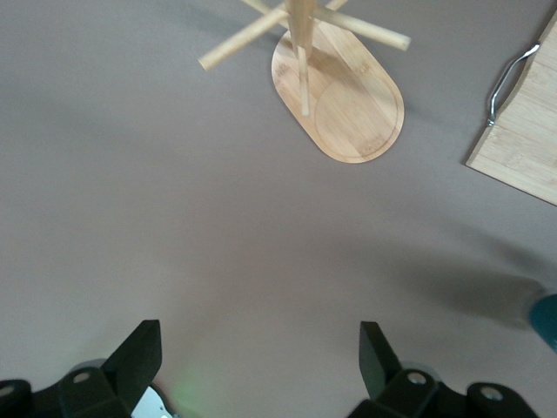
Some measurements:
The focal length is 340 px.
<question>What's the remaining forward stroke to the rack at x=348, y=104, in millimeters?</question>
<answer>341mm.</answer>
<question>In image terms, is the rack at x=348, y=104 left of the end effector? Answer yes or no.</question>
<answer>No.</answer>
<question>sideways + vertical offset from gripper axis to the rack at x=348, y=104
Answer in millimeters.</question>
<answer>107mm to the right, 189mm up.</answer>
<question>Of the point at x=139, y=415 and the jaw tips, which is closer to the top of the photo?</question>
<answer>The jaw tips.</answer>
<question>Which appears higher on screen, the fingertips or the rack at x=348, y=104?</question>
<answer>The rack at x=348, y=104.</answer>
